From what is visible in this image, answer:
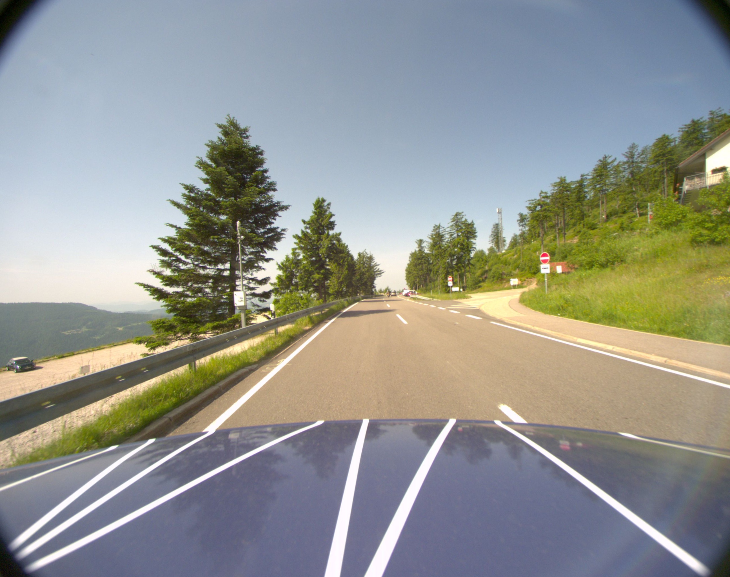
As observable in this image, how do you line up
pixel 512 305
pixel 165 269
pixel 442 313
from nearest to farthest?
pixel 165 269 → pixel 442 313 → pixel 512 305

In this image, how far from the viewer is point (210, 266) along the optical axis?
1256 cm

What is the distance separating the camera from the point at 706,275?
10.7m

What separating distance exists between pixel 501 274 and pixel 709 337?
2440 inches

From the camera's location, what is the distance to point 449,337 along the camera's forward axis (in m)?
8.54

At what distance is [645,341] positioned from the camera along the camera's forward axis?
6597 mm

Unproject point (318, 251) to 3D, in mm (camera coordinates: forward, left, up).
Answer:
(33538, 6338, 5185)

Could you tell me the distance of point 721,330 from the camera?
5888 millimetres

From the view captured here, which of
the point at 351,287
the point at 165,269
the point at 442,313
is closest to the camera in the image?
the point at 165,269

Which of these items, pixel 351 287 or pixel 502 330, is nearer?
pixel 502 330

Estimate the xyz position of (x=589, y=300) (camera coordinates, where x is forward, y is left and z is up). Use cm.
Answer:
(1043, -909, -38)

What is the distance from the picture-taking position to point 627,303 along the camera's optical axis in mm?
10047

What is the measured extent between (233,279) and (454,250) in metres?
59.3

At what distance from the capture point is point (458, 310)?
17687 mm

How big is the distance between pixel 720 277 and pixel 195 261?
2295 cm

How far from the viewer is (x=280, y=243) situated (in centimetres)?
1510

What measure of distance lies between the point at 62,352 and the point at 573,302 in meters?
61.9

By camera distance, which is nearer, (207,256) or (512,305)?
(207,256)

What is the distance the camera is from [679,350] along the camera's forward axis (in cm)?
581

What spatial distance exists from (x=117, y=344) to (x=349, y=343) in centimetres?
5685

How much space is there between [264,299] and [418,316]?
9369 mm

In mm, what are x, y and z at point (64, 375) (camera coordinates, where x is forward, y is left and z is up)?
(29867, 35144, -9761)
